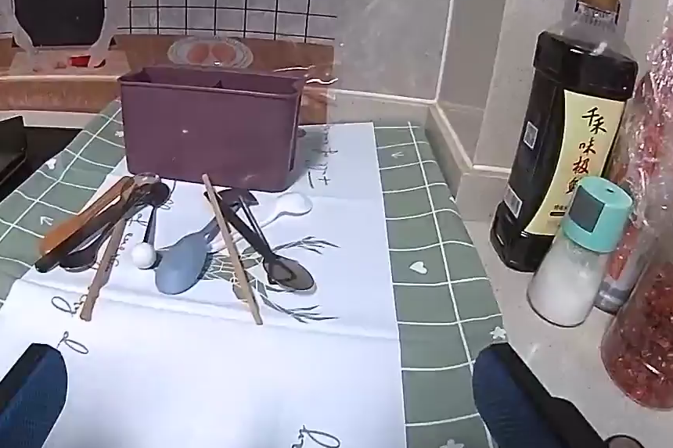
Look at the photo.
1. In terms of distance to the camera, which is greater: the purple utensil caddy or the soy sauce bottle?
The purple utensil caddy is more distant.
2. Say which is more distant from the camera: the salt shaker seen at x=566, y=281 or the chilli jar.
The salt shaker, it's more distant.
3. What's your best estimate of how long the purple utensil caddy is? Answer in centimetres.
About 18.4 cm.
